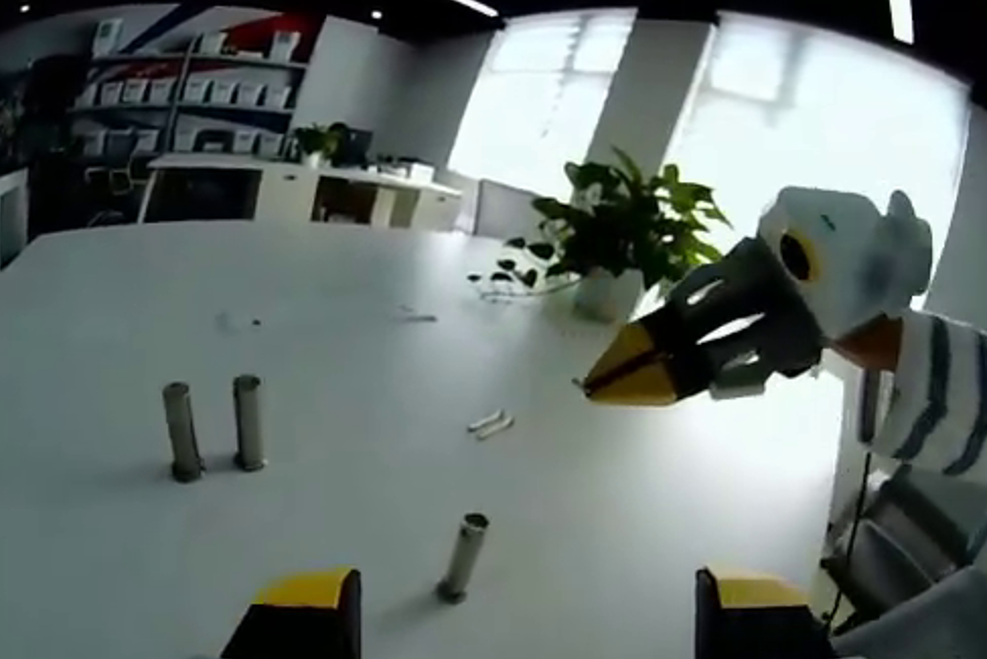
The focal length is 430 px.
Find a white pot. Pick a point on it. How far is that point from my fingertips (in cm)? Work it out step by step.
Where the fingertips would meet: at (532, 587), depth: about 11.6 cm
White pot: at (604, 297), depth: about 85.5 cm
Ahead = object depth - fingertip depth = 85.5 - 11.6 = 73.9 cm
Right of the fingertips: about 16.9 cm
Down from the fingertips: about -24.1 cm
Straight-line distance = sqrt(ahead^2 + right^2 + down^2) = sqrt(73.9^2 + 16.9^2 + (-24.1)^2) = 79.5 cm
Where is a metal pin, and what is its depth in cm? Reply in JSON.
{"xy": [187, 459], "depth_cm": 21.3}
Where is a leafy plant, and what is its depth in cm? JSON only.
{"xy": [627, 220], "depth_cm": 77.8}
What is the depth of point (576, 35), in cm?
269.7
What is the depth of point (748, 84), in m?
1.853
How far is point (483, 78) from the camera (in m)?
3.465
